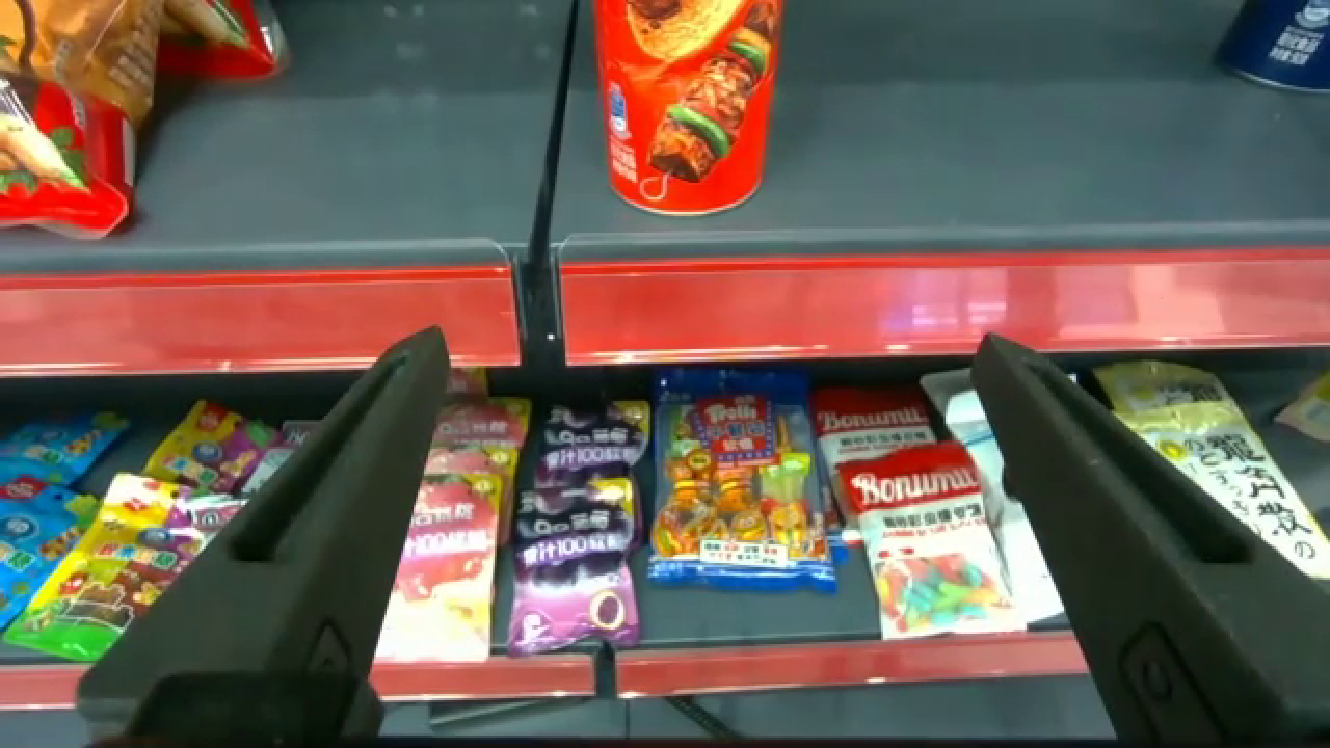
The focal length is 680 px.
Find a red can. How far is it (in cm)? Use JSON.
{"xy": [682, 94], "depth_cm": 21.0}
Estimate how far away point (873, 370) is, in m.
0.708
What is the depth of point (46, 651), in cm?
48.6
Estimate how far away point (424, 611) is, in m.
0.502
